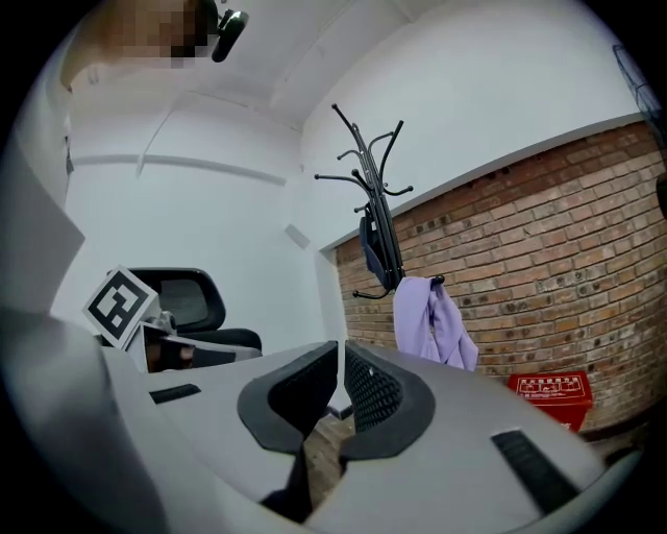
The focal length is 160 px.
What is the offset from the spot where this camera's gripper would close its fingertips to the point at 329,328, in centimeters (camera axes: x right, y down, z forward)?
(-6.6, 42.1, 102.1)

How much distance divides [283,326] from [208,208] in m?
1.01

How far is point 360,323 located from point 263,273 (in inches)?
30.91

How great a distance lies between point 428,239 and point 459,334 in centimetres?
55.7

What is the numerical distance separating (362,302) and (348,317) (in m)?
0.20

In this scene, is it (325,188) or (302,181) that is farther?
(302,181)

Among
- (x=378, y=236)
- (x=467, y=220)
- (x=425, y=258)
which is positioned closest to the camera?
(x=378, y=236)

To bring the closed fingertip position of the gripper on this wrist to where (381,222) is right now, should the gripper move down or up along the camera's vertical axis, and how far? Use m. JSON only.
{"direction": "up", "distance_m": 0.183}

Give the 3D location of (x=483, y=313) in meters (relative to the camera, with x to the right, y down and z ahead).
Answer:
(0.633, 0.215, 0.535)

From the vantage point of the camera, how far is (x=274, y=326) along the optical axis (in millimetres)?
1020

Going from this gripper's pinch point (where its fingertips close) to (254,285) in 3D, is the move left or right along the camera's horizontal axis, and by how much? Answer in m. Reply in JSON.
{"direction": "left", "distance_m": 0.579}

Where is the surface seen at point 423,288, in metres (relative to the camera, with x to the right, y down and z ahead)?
(0.198, 0.056, 0.344)

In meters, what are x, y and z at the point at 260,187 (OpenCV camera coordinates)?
(-0.677, -0.660, 1.179)

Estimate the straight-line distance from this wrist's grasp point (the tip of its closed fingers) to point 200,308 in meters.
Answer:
0.40

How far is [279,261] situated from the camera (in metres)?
1.16

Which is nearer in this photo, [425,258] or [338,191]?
[425,258]

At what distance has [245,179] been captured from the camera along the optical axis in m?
1.10

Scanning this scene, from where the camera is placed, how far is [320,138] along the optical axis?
4.088 feet

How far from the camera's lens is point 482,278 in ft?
1.80

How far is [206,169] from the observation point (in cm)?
90.8

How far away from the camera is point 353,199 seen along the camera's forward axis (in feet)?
3.11

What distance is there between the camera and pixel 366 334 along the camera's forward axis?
1.04 metres

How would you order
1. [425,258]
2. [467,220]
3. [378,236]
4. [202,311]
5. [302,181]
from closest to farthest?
[202,311], [378,236], [467,220], [425,258], [302,181]

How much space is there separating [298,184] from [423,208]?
114.2 centimetres

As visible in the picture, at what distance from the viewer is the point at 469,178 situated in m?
0.51

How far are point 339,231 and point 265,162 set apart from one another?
993 millimetres

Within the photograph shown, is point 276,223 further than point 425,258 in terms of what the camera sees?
Yes
